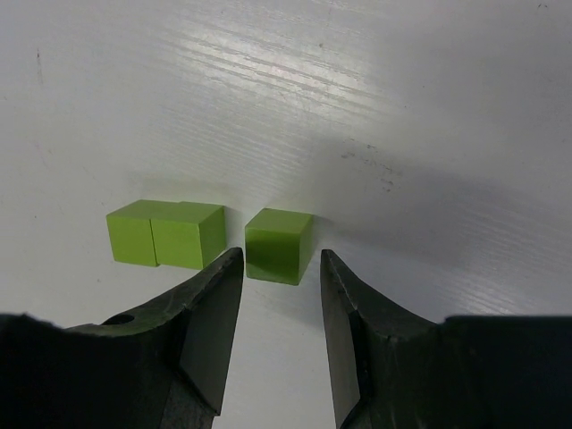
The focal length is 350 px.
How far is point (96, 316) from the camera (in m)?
0.229
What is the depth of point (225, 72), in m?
0.154
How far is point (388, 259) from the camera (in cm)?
16.3
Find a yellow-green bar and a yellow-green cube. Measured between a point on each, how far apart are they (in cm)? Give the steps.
Yellow-green bar: pixel (165, 234), depth ≈ 16.1 cm
Yellow-green cube: pixel (279, 244), depth ≈ 14.4 cm
Difference in the image plane ≈ 5.3 cm
Depth difference = 16.1 - 14.4 = 1.7 cm
Total distance = √(difference in the image plane² + depth difference²) = √(5.3² + 1.7²) = 5.6 cm
